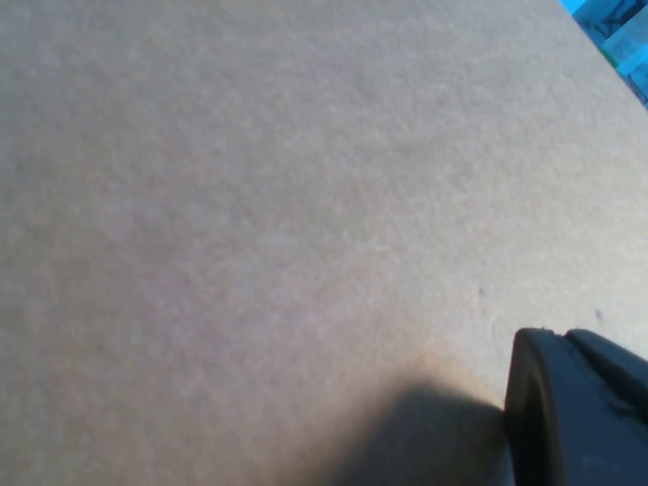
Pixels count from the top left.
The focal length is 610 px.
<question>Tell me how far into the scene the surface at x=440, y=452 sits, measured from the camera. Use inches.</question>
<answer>Close to 4.4 inches.</answer>
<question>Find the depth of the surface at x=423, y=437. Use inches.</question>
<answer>Its depth is about 4.4 inches.</answer>
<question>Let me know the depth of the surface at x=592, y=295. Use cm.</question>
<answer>I'd say 15.9 centimeters.</answer>
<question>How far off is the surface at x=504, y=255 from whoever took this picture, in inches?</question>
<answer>That's 5.8 inches.</answer>
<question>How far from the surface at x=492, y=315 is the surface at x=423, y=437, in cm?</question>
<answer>Straight line: 3.6 centimeters.</answer>
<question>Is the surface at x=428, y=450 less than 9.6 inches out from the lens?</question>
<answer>Yes</answer>
